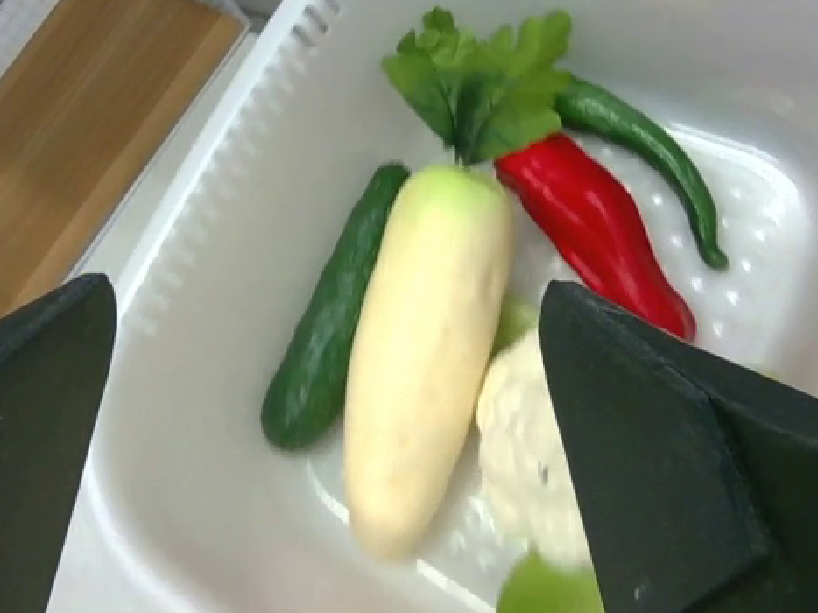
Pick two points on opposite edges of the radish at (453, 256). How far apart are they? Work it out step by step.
Physical size ≈ 25.7 cm
Endpoints: (421, 537), (479, 40)
Size in pixels = √((479 − 421)² + (537 − 40)²) = 500 px
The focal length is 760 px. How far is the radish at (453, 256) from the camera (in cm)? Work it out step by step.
Depth = focal length × physical size / size in pixels = 760 × 25.7 / 500 = 39.1 cm
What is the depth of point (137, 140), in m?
0.562
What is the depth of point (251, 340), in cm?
40.0
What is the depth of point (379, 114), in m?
0.433
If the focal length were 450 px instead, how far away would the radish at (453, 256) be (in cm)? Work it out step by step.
Depth = focal length × physical size / size in pixels = 450 × 25.7 / 500 = 23.1 cm
